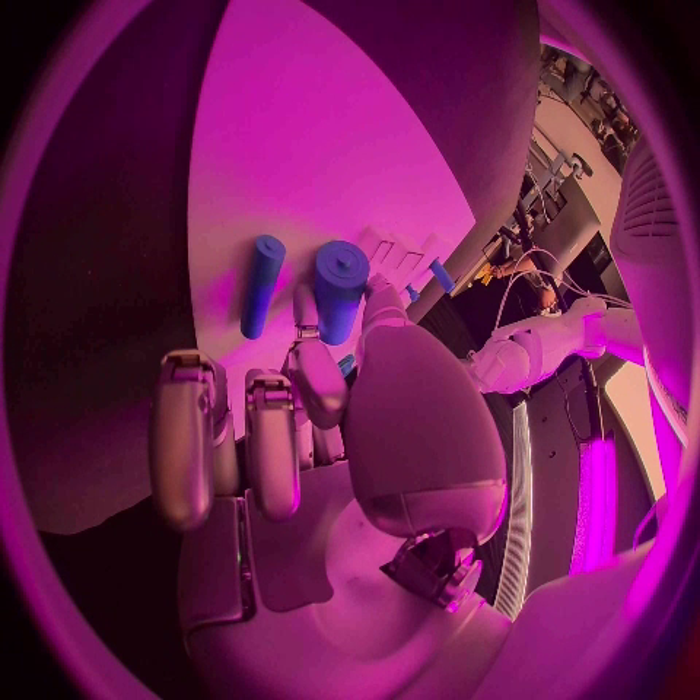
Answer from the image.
Prompt: Give the depth of the task board relative to the camera. Answer in a sentence.
Response: It's roughly 5.9 centimeters from the lens.

Prompt: how long is the thing, the thinner blue peg
Tell me briefly.
Response: 5.0 centimeters, roughly.

Prompt: Of the thick blue cylinder and the thinner blue peg, which is a longer way from the camera? Tell me briefly.
Response: Looks like the thick blue cylinder.

